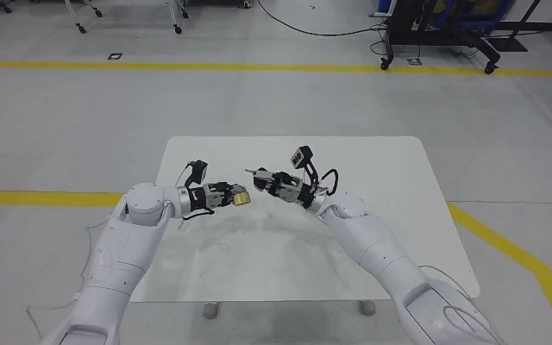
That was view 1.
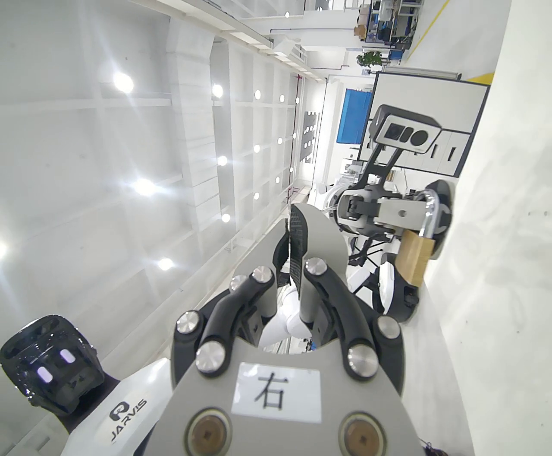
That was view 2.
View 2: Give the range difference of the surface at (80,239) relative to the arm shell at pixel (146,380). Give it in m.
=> ~2.03 metres
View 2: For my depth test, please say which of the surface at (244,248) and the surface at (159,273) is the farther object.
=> the surface at (244,248)
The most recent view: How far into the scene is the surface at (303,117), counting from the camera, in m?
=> ~6.39 metres
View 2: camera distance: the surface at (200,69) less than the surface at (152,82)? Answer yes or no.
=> no
